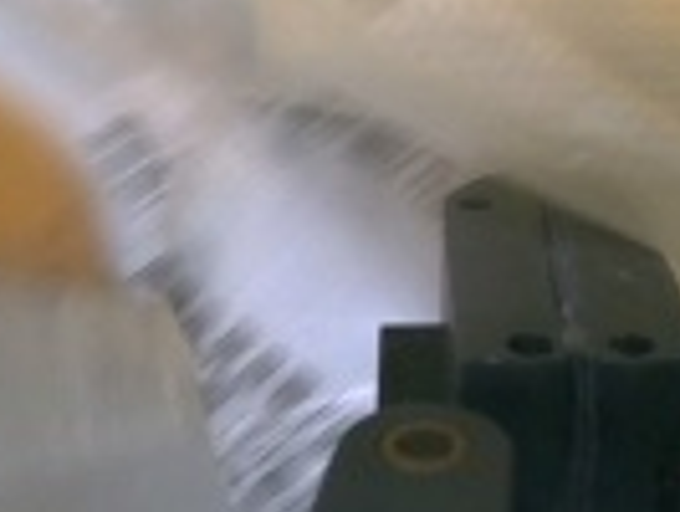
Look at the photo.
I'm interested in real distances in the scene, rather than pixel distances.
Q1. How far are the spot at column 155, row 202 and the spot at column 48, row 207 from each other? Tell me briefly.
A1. Straight line: 0.015 m.

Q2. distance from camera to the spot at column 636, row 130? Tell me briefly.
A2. Approximately 0.134 m.

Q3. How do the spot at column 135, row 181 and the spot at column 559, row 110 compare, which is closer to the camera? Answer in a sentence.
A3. The spot at column 559, row 110 is closer to the camera.

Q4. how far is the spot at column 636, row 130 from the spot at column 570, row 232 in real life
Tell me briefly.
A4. Around 0.037 m, point to point.

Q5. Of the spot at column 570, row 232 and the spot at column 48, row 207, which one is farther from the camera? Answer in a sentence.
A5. The spot at column 48, row 207, it's more distant.

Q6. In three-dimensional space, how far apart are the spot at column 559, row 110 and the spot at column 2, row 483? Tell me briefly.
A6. Straight line: 0.087 m.

